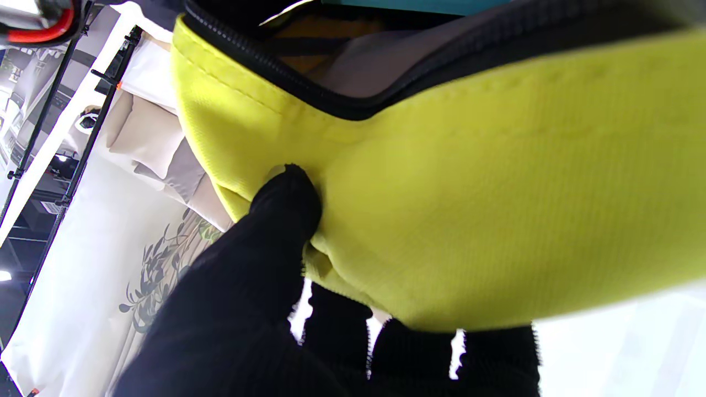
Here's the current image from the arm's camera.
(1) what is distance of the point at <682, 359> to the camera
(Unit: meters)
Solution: I'd say 0.371 m.
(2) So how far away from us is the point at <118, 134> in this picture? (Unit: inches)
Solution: It's 34.9 in away.
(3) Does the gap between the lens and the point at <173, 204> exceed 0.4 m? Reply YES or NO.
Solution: YES.
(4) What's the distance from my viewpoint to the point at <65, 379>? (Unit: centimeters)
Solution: It's about 75.9 cm away.
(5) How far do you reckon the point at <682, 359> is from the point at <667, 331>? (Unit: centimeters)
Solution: My estimate is 3.6 cm.
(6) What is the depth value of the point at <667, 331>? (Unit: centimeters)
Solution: Somewhere near 38.0 cm.
